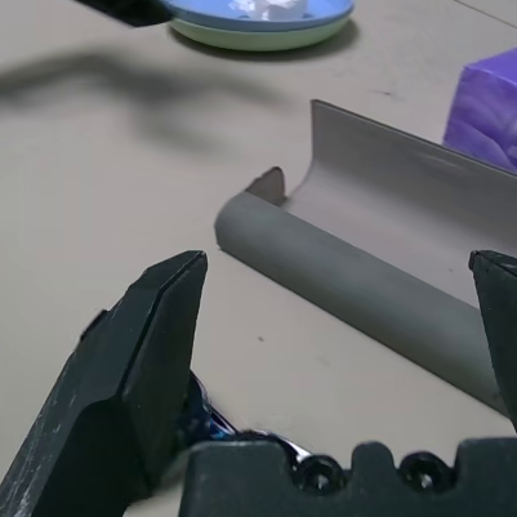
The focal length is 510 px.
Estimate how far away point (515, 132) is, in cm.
29.6
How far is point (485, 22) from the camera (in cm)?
56.3
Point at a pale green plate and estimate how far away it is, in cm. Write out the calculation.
Position in the image: (231, 40)
Edge pixels: (183, 35), (334, 33)
Size in the image = sqrt((334 - 183)^2 + (35 - 33)^2) = 151 px
True size: about 13.5 cm
Depth = focal length * true size / size in the image = 510 * 13.5 / 151 = 45.6 cm
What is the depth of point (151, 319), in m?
0.091
